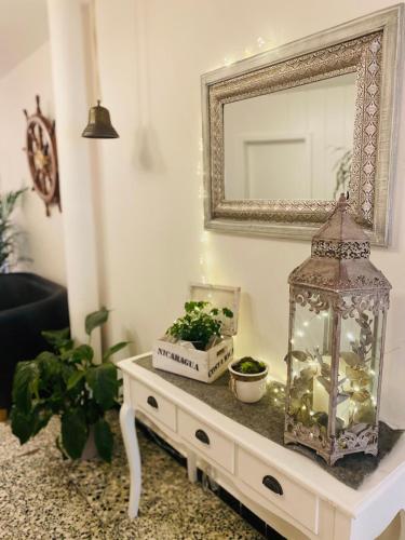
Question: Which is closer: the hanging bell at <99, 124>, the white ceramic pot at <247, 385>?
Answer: The white ceramic pot is closer.

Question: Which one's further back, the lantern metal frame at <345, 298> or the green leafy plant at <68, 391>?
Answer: It would be the green leafy plant.

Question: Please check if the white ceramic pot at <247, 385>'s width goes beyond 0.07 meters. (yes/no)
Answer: Yes.

